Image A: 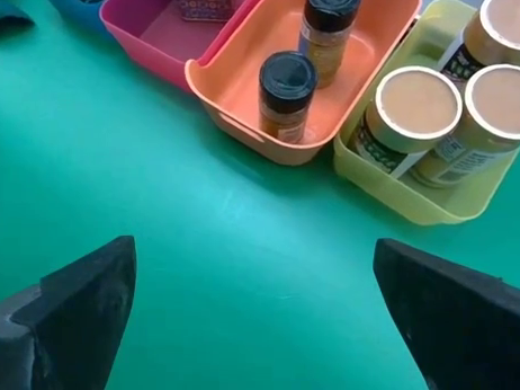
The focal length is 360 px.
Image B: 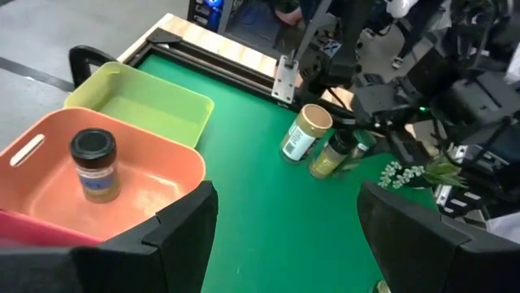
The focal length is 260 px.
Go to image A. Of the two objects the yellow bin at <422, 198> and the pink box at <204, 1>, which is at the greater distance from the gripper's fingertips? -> The pink box.
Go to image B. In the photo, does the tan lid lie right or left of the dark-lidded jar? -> Right.
